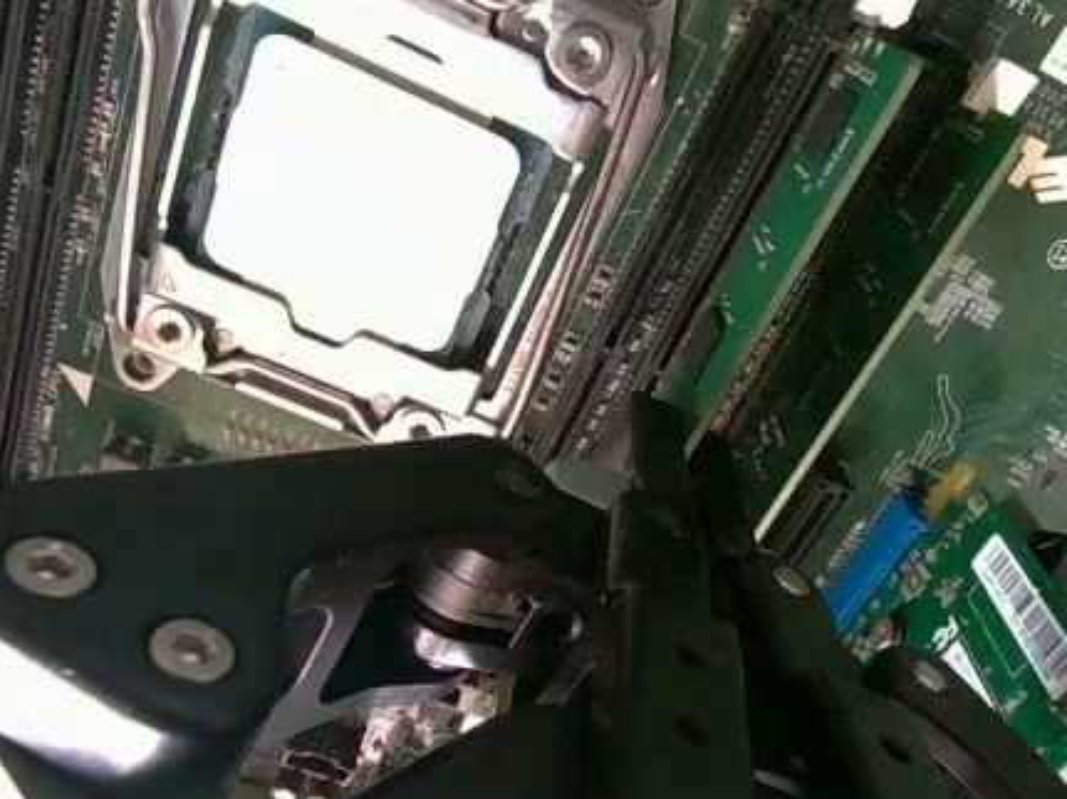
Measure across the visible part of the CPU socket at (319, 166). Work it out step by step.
Actual size ≈ 7.8 cm
Opposite edges: (133, 140), (618, 209)
Size in the image = sqrt((618 - 133)^2 + (209 - 140)^2) = 490 px
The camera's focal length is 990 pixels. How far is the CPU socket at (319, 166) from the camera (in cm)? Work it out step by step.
Distance = focal length * actual size / size in the image = 990 * 7.8 / 490 = 15.8 cm
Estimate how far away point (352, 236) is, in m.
0.159
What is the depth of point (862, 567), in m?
0.193
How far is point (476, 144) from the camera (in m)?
0.152
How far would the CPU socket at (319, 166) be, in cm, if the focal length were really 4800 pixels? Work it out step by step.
Distance = focal length * actual size / size in the image = 4800 * 7.8 / 490 = 76.4 cm
